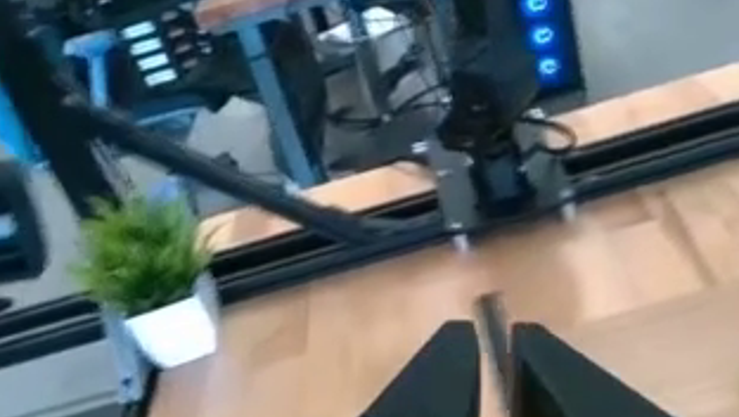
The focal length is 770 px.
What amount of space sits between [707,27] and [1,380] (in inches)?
114.38

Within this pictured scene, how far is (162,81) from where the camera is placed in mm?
2127

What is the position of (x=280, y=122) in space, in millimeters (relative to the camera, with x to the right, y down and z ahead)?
(-229, -227, 2057)

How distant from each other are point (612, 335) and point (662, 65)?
269.9cm

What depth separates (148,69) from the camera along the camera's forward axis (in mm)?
2105

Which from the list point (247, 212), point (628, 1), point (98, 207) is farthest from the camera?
point (628, 1)

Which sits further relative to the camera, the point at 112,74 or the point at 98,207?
the point at 112,74

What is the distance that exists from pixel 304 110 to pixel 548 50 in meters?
1.060

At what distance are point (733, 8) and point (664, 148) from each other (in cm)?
269.9

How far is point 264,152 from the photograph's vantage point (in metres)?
2.734

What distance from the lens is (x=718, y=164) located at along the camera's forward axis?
714mm

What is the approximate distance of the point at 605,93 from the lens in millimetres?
2739

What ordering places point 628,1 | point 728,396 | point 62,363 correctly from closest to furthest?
point 728,396 < point 62,363 < point 628,1

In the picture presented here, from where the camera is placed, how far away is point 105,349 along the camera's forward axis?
0.773m

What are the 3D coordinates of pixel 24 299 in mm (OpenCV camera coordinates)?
(-374, 100, 867)

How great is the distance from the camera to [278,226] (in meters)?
0.851

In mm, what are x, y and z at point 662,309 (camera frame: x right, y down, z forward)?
(147, 50, 375)

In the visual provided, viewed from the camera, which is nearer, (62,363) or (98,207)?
(98,207)

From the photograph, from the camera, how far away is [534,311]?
2.048ft

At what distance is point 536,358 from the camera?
0.090 m

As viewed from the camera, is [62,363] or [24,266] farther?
[62,363]

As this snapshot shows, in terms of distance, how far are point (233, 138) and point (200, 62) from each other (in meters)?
0.801

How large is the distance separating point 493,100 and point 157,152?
0.985 ft
